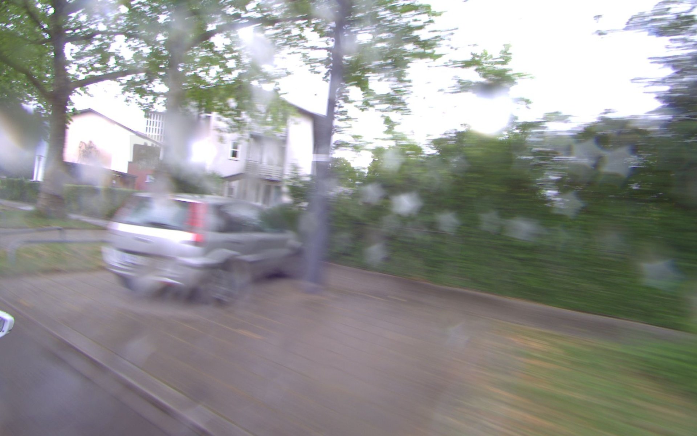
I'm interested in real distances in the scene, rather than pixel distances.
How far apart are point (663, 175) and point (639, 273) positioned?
2.17 meters

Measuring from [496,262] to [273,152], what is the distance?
21.9m

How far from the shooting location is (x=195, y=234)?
4828 mm

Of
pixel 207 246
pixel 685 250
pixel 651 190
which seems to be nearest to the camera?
pixel 207 246

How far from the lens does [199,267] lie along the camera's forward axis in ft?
15.3

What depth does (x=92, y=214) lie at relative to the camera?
62.4ft

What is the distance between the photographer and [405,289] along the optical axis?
7818 mm

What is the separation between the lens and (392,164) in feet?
35.3

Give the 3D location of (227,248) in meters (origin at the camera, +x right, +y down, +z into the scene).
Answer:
(-1.77, 0.29, 5.16)

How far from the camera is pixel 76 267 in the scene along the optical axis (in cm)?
642

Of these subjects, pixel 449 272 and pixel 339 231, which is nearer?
pixel 449 272

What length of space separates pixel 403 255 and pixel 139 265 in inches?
251

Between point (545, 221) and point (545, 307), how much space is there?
69.7 inches

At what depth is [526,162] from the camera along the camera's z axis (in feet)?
24.2

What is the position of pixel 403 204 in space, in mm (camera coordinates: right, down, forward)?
(1453, -625, 9815)

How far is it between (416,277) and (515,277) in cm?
230

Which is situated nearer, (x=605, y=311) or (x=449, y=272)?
(x=605, y=311)

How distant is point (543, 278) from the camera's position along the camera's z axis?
303 inches

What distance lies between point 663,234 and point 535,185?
8.00 ft

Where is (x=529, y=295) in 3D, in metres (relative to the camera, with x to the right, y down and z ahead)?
(3.92, 1.41, 7.80)

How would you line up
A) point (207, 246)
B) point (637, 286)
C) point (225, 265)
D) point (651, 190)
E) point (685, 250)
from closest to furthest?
1. point (207, 246)
2. point (225, 265)
3. point (685, 250)
4. point (637, 286)
5. point (651, 190)

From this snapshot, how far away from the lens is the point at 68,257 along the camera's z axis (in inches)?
276

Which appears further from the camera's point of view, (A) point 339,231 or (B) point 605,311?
(A) point 339,231
